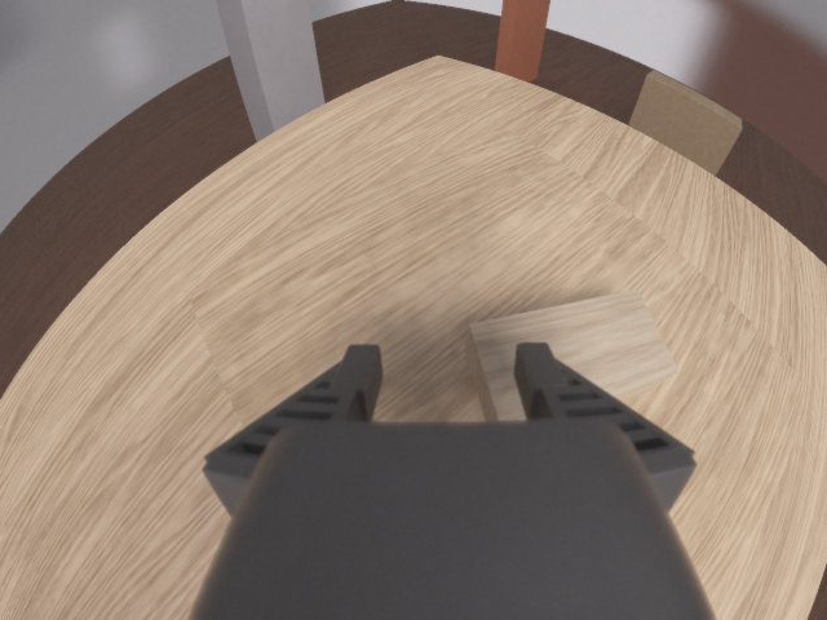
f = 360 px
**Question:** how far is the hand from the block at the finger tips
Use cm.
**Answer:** 6.8

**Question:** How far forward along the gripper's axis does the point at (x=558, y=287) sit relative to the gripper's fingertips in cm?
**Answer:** 8.8

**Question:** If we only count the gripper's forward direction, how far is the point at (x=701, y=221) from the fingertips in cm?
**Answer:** 14.9

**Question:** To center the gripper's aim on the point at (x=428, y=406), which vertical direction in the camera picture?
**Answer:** down

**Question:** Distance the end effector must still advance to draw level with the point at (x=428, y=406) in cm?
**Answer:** 3.3

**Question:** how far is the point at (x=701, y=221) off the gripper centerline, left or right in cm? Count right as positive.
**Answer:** 20.2

